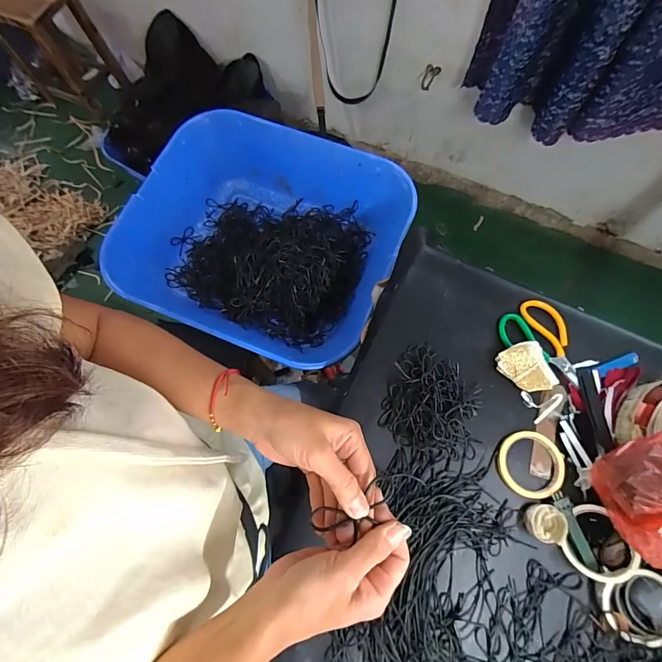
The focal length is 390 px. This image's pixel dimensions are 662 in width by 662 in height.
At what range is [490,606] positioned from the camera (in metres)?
0.528

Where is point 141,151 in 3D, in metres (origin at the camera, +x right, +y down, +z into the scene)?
(-0.705, -0.668, 1.438)

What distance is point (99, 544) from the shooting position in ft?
0.695

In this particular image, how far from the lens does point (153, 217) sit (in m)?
0.907

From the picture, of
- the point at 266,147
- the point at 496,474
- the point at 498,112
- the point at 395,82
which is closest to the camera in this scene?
the point at 496,474

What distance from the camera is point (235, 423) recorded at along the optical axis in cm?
32.6

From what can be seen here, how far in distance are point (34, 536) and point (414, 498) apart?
0.479m

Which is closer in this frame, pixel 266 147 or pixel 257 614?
pixel 257 614

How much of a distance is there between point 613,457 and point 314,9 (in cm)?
151.5

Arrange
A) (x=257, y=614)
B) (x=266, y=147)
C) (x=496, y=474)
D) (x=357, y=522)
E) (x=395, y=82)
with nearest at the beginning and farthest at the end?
1. (x=257, y=614)
2. (x=357, y=522)
3. (x=496, y=474)
4. (x=266, y=147)
5. (x=395, y=82)

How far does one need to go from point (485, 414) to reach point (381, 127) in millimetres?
1263

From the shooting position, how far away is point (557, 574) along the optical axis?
53.6cm

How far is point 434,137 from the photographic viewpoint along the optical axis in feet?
4.715

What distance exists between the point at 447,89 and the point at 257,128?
0.704 meters

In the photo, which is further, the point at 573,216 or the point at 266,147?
the point at 573,216

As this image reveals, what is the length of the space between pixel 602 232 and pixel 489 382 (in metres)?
1.197

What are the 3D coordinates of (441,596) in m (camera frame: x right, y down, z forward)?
(0.153, 0.366, 0.533)

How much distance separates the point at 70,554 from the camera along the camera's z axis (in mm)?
195

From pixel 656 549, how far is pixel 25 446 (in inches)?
24.24

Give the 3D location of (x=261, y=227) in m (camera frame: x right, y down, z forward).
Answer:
(-0.180, -0.270, 1.006)

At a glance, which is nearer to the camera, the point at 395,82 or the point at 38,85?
the point at 395,82

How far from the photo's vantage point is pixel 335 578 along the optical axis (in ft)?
0.844

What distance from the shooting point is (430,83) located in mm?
1245
